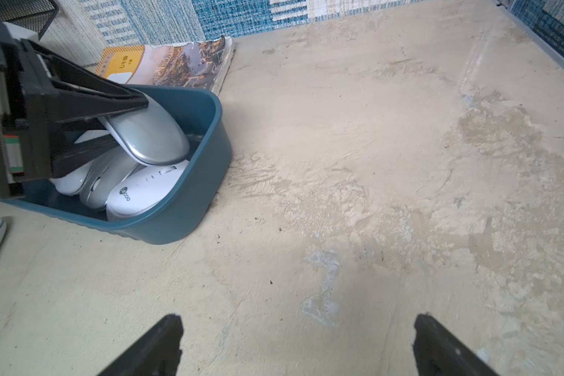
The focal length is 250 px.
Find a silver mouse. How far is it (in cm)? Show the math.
Location: (154, 138)
Endpoints: (127, 152), (171, 115)
Size in pixels = sqrt((171 - 127)^2 + (152 - 115)^2) = 57 px
True size: about 5.7 cm
Depth = focal length * true size / size in pixels = 250 * 5.7 / 57 = 25.0 cm
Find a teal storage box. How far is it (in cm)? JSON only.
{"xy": [192, 207], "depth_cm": 24.3}
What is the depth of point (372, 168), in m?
0.270
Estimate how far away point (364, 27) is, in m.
0.429
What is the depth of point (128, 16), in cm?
47.5
